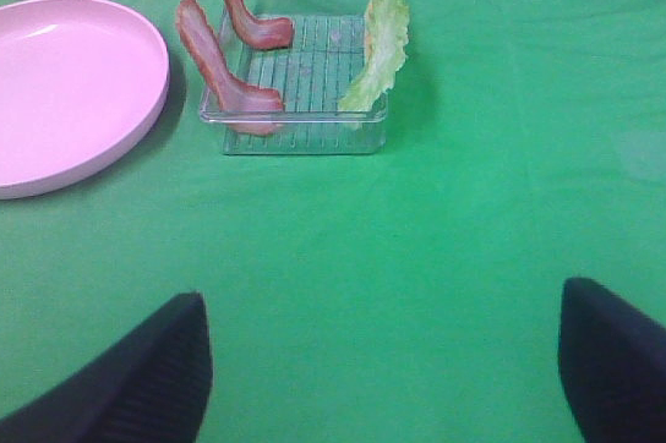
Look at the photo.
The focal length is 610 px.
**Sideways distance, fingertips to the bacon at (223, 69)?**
left: 10.7 cm

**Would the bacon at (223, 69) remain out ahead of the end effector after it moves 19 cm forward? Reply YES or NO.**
YES

